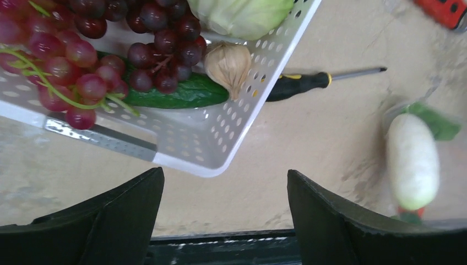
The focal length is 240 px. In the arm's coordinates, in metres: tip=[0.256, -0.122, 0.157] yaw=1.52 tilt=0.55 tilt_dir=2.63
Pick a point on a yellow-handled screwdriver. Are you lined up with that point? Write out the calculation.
Yellow-handled screwdriver: pixel (292, 85)
Going straight down, the gripper lands at: (197, 112)
Offset right in the image ≈ 0.108 m
Offset up in the image ≈ 0.033 m
Image right, in the arm's axes = (cos(yaw), sin(yaw)) = (cos(1.52), sin(1.52)) = (0.051, 0.999)
Image up, in the arm's axes = (-sin(yaw), cos(yaw)) = (-0.999, 0.051)
Move = offset right × image right + offset up × image up = 0.108 × (0.051, 0.999) + 0.033 × (-0.999, 0.051) = (-0.027, 0.110) m
New position = tip + move = (0.256, -0.122) + (-0.027, 0.110) = (0.229, -0.012) m
Length of the move = √((-0.027)² + 0.110²) = 0.113 m
Lined up (within 0.02 m)? 0.113 ≥ 0.02, so no
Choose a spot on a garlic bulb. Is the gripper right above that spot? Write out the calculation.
Garlic bulb: pixel (227, 59)
Going straight down, the gripper lands at: (197, 112)
Offset right in the image ≈ 0.024 m
Offset up in the image ≈ 0.063 m
Image right, in the arm's axes = (cos(yaw), sin(yaw)) = (cos(1.52), sin(1.52)) = (0.051, 0.999)
Image up, in the arm's axes = (-sin(yaw), cos(yaw)) = (-0.999, 0.051)
Move = offset right × image right + offset up × image up = 0.024 × (0.051, 0.999) + 0.063 × (-0.999, 0.051) = (-0.062, 0.027) m
New position = tip + move = (0.256, -0.122) + (-0.062, 0.027) = (0.194, -0.095) m
Length of the move = √((-0.062)² + 0.027²) = 0.068 m
Lined up (within 0.02 m)? 0.068 ≥ 0.02, so no
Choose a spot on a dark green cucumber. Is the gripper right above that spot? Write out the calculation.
Dark green cucumber: pixel (200, 93)
Going straight down, the gripper lands at: (197, 112)
Offset right in the image ≈ 0.001 m
Offset up in the image ≈ 0.029 m
Image right, in the arm's axes = (cos(yaw), sin(yaw)) = (cos(1.52), sin(1.52)) = (0.051, 0.999)
Image up, in the arm's axes = (-sin(yaw), cos(yaw)) = (-0.999, 0.051)
Move = offset right × image right + offset up × image up = 0.001 × (0.051, 0.999) + 0.029 × (-0.999, 0.051) = (-0.029, 0.002) m
New position = tip + move = (0.256, -0.122) + (-0.029, 0.002) = (0.227, -0.120) m
Length of the move = √((-0.029)² + 0.002²) = 0.029 m
Lined up (within 0.02 m)? 0.029 ≥ 0.02, so no
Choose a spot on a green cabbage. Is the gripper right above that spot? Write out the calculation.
Green cabbage: pixel (244, 19)
Going straight down, the gripper lands at: (197, 112)
Offset right in the image ≈ 0.031 m
Offset up in the image ≈ 0.094 m
Image right, in the arm's axes = (cos(yaw), sin(yaw)) = (cos(1.52), sin(1.52)) = (0.051, 0.999)
Image up, in the arm's axes = (-sin(yaw), cos(yaw)) = (-0.999, 0.051)
Move = offset right × image right + offset up × image up = 0.031 × (0.051, 0.999) + 0.094 × (-0.999, 0.051) = (-0.092, 0.036) m
New position = tip + move = (0.256, -0.122) + (-0.092, 0.036) = (0.164, -0.086) m
Length of the move = √((-0.092)² + 0.036²) = 0.099 m
Lined up (within 0.02 m)? 0.099 ≥ 0.02, so no
